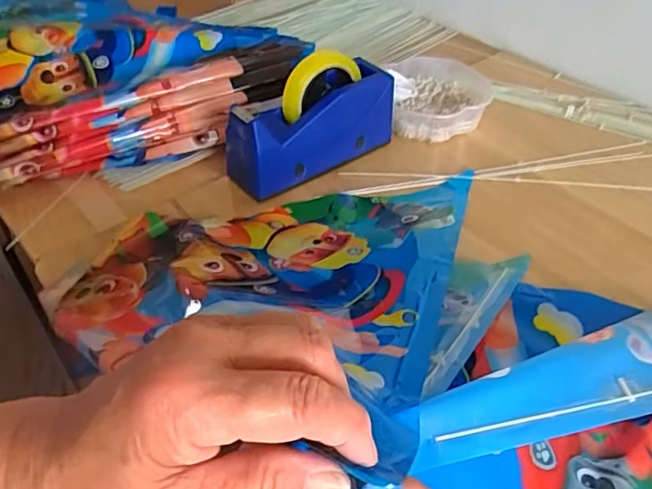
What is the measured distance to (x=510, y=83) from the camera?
847mm

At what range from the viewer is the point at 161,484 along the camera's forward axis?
0.180m

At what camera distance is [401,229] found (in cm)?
58.7

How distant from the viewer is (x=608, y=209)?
2.092 ft

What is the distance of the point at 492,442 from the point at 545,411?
2.05 inches

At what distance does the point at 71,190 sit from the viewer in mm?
656

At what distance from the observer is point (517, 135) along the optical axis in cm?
73.9

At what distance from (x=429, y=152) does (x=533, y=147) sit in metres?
0.135

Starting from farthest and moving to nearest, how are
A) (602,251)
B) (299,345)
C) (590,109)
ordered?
(590,109)
(602,251)
(299,345)

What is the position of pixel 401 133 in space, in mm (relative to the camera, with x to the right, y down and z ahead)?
(96, -142, 720)

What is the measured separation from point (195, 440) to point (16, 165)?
1.809 feet

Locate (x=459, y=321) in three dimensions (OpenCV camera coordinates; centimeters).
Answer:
(11.1, 6.4, 46.9)

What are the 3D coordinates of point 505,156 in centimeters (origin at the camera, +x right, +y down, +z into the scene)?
(22.6, -11.1, 70.9)

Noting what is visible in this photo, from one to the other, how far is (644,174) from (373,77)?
1.152 ft

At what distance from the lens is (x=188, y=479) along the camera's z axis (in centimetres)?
18.3

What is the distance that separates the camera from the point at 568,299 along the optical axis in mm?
523

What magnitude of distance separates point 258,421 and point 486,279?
401mm

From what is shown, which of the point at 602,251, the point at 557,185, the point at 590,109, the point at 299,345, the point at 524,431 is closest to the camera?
the point at 299,345

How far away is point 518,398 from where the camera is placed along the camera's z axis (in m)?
0.349

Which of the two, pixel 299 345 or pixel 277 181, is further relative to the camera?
pixel 277 181

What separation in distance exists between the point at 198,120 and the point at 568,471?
0.540m

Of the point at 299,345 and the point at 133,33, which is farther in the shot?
the point at 133,33

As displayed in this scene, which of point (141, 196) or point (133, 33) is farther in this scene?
point (133, 33)
